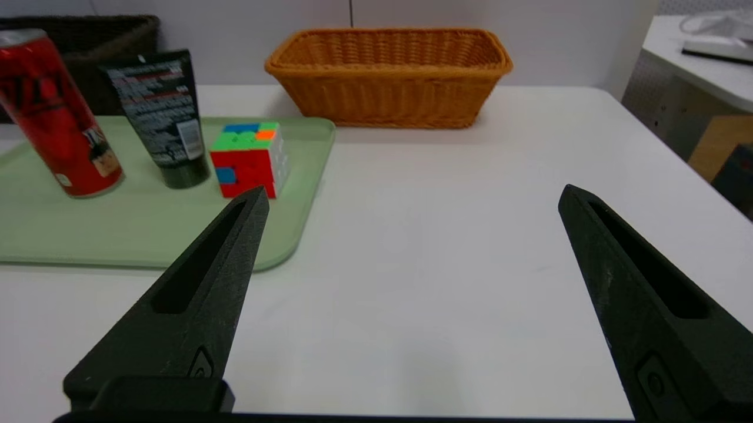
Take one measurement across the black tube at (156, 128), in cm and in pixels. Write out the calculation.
Real span ≈ 12.5 cm
Edge pixels: (143, 55), (166, 185)
Apparent span = √((166 − 143)² + (185 − 55)²) = 132 px
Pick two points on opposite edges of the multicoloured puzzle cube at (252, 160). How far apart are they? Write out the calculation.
Real span ≈ 7.1 cm
Edge pixels: (213, 164), (287, 158)
Apparent span = √((287 − 213)² + (164 − 158)²) = 74 px
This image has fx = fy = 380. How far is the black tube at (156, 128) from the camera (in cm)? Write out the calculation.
Distance = focal length × real span ÷ apparent span = 380 × 12.5 ÷ 132 = 36.0 cm
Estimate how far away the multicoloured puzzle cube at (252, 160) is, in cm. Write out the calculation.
Distance = focal length × real span ÷ apparent span = 380 × 7.1 ÷ 74 = 36.5 cm
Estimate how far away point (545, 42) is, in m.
0.576
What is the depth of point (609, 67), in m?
0.594
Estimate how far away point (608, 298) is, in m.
0.091
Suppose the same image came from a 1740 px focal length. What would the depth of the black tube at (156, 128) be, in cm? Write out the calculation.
Distance = focal length × real span ÷ apparent span = 1740 × 12.5 ÷ 132 = 164.8 cm
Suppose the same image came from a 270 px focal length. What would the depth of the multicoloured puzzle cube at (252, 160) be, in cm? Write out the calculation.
Distance = focal length × real span ÷ apparent span = 270 × 7.1 ÷ 74 = 25.9 cm
